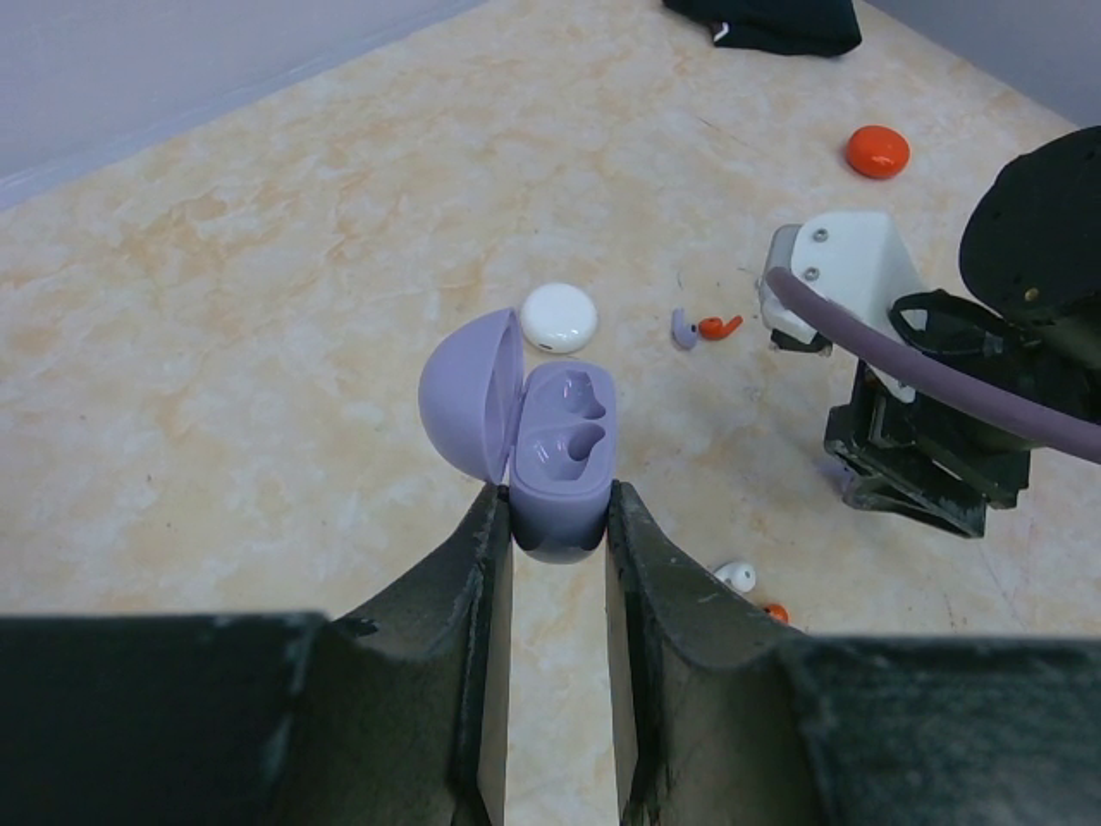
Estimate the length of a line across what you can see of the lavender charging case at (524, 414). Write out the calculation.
True size ≈ 4.5 cm
Opposite edges: (453, 334), (606, 507)
Size in the image = √((606 − 453)² + (507 − 334)²) = 231 px
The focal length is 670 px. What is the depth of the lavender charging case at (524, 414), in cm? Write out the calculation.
Depth = focal length × true size ÷ size in the image = 670 × 4.5 ÷ 231 = 13.1 cm
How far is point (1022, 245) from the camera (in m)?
0.20
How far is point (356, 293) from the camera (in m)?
0.45
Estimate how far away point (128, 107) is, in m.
0.48
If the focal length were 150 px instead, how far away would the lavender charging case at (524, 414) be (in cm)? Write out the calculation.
Depth = focal length × true size ÷ size in the image = 150 × 4.5 ÷ 231 = 2.9 cm
